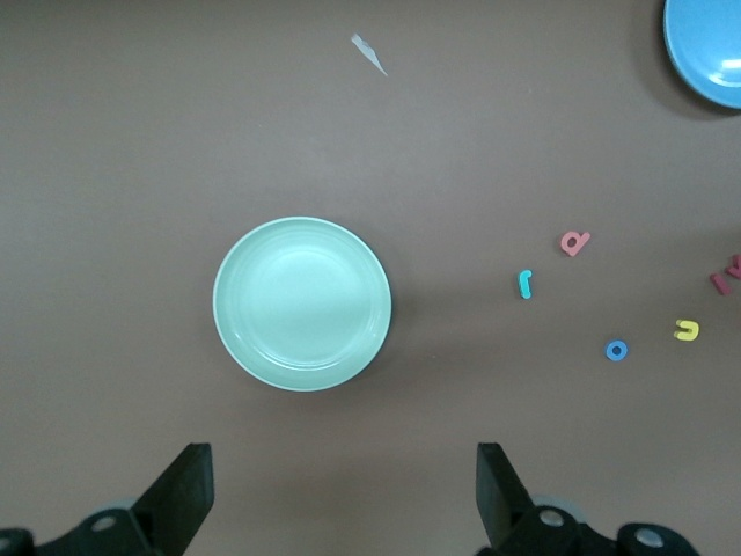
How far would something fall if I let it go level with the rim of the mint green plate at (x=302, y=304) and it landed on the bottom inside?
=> around 2.1 centimetres
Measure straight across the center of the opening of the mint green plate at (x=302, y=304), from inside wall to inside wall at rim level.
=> around 18.5 centimetres
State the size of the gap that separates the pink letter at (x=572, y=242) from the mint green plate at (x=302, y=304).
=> around 20.5 centimetres
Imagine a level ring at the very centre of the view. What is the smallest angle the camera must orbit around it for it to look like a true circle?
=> around 7 degrees
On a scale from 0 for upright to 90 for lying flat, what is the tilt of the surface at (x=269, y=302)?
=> around 88 degrees
